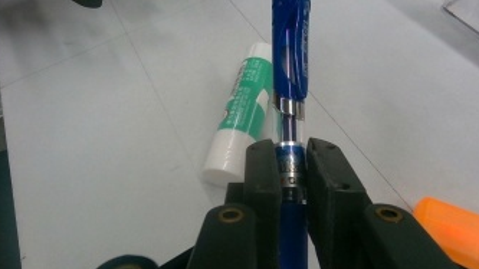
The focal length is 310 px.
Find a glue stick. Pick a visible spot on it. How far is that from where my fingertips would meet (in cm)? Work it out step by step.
Where the fingertips would meet: pixel (287, 165), depth ≈ 11.2 cm
Glue stick: pixel (239, 131), depth ≈ 17.4 cm
Ahead = object depth - fingertip depth = 17.4 - 11.2 = 6.2 cm
Right of the fingertips ≈ -2.2 cm
Down from the fingertips ≈ -1.5 cm
Straight-line distance = √(ahead² + right² + down²) = √(6.2² + (-2.2)² + (-1.5)²) = 6.7 cm
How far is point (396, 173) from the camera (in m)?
0.179
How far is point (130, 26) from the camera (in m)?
0.269
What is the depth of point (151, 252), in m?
0.170
